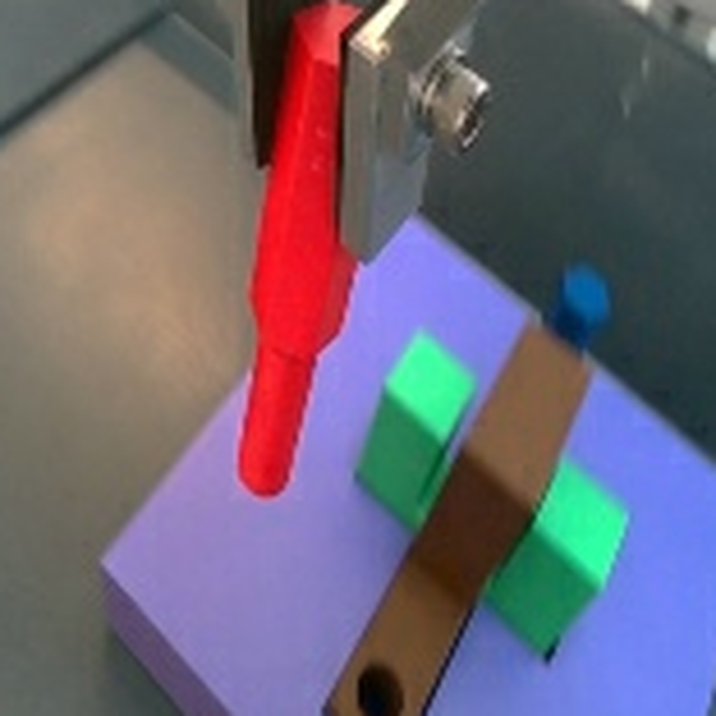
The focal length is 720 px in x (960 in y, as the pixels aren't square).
Relative to the camera, the point at (562, 227) sits at a depth of 465 mm.
The z-distance from the camera to the point at (107, 566) is 289 mm.
The distance separating the point at (208, 273) and the point at (273, 75) is roughly 302 mm.
The point at (204, 461) lies at roughly 321 mm from the camera.
Between the point at (562, 227) and the point at (71, 222), the distance is 310 mm.
From the viewpoint of this photo, the point at (89, 48) is 492 mm away.
